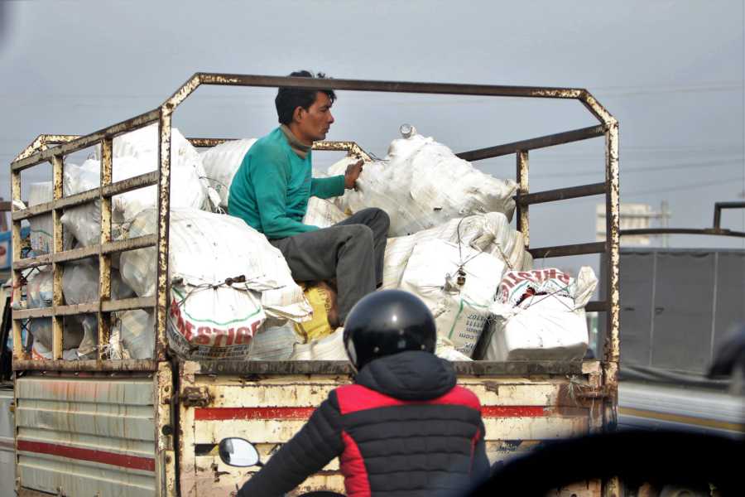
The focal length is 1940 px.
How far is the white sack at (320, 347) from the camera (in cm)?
820.9
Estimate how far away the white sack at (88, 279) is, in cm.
871.3
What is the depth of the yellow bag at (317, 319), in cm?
871.3
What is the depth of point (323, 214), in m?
10.33
